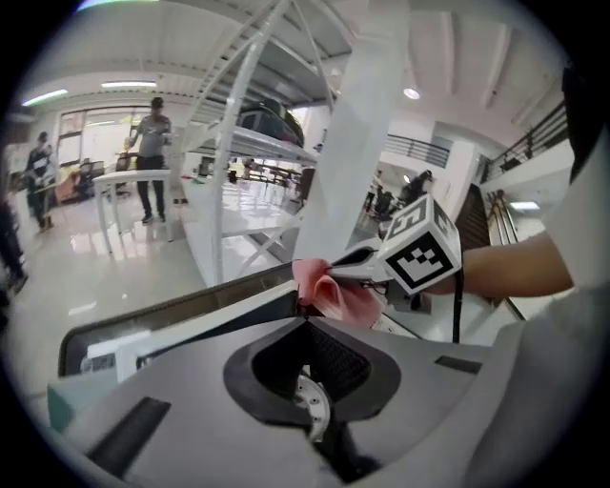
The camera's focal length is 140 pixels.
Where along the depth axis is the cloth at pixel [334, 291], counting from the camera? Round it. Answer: 19 centimeters
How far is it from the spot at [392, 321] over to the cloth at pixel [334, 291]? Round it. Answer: 11 centimeters
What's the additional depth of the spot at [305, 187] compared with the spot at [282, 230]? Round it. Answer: 37 centimeters
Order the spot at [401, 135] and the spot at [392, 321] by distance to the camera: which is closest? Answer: The spot at [392, 321]
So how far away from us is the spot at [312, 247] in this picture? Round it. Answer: 78 centimeters
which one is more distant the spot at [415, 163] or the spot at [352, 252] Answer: The spot at [415, 163]
